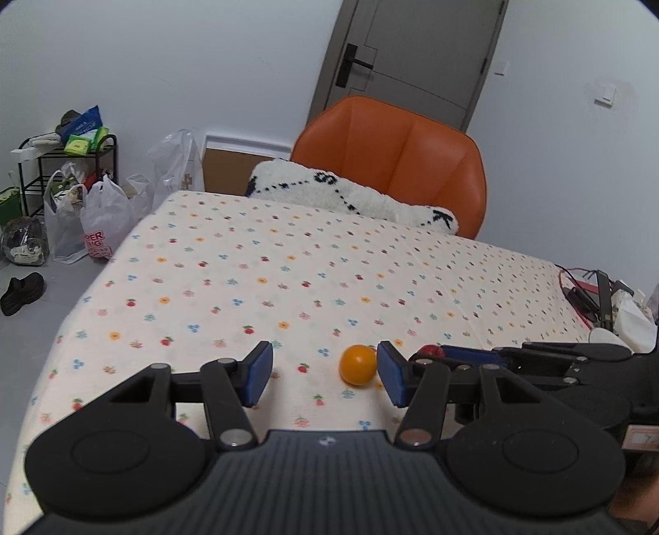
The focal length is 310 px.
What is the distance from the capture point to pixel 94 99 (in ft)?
3.474

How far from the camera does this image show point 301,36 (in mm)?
1126

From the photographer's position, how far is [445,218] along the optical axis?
639mm

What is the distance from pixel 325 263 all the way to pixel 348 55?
1400mm

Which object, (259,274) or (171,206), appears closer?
(259,274)

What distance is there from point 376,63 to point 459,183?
1.029 meters

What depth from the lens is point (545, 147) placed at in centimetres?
98.3

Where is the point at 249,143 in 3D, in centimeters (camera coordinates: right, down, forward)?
(-39.4, -66.8, 140.8)

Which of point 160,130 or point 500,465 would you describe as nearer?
point 500,465

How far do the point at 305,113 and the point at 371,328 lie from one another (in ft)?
4.700

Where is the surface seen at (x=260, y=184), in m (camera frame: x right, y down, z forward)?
(-0.145, -0.198, 0.632)

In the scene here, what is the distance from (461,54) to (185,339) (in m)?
1.824

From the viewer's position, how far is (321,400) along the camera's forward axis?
174 millimetres

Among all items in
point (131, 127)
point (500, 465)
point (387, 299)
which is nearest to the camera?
point (500, 465)

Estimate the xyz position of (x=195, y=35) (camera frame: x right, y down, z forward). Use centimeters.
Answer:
(-63.2, -114.6, 101.9)

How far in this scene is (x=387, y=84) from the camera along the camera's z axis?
4.346ft

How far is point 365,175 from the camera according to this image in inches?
28.79

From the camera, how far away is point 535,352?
0.526ft

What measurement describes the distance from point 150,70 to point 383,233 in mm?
1508

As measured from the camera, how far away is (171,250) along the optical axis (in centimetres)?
24.6

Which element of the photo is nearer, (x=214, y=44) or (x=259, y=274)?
(x=259, y=274)

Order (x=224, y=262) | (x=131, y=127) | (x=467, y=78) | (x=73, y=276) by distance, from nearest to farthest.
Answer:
(x=224, y=262)
(x=73, y=276)
(x=131, y=127)
(x=467, y=78)

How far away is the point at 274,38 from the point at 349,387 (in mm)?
1536
